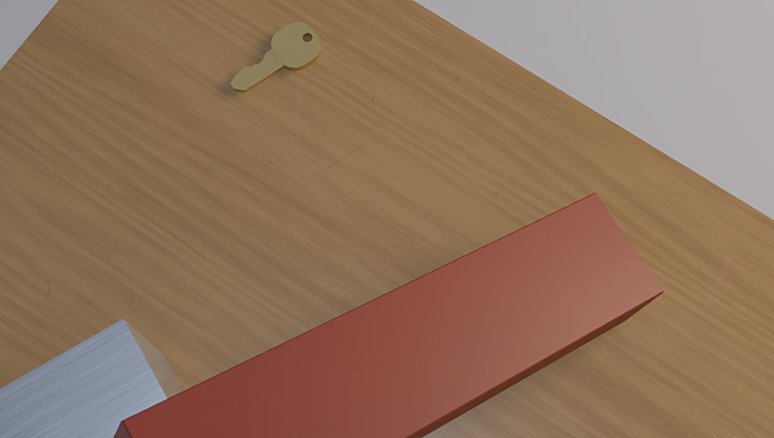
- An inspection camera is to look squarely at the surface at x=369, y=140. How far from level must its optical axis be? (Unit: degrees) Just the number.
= 90
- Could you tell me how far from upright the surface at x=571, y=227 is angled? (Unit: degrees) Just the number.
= 67
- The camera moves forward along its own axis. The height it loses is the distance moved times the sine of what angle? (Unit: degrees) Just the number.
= 74
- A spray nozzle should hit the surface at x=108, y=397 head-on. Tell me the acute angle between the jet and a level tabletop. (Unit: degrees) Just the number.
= 90
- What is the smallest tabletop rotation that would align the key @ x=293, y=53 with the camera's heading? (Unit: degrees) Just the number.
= 55
